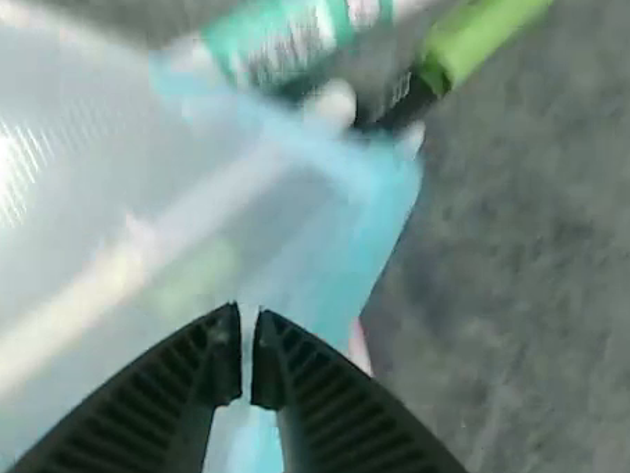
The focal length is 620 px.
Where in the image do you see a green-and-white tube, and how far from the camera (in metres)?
[324,11], 0.170 metres

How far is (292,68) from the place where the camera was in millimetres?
172

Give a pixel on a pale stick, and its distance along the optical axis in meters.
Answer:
[117,290], 0.168 meters

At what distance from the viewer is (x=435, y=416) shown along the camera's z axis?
189 millimetres

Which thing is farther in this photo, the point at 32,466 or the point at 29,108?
the point at 29,108

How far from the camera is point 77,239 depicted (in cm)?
16.5

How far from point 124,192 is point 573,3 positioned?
0.462 feet

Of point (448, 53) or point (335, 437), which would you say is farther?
point (448, 53)

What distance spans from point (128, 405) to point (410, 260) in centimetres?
10.5

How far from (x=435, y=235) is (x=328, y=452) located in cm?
10.3

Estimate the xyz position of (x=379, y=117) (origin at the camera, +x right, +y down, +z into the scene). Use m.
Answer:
(0.018, -0.033, 0.175)

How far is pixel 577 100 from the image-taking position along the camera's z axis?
0.189m

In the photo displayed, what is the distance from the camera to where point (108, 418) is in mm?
94

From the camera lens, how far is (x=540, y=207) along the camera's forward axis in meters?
0.190

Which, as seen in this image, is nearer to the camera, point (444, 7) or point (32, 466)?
point (32, 466)

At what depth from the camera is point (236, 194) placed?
17.1 centimetres

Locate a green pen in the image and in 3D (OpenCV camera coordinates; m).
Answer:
(483,11), at (0.047, -0.063, 0.176)

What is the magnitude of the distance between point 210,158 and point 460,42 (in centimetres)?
7.6

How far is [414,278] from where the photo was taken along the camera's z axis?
18.5 cm

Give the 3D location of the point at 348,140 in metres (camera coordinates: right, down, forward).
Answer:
(0.009, -0.026, 0.170)
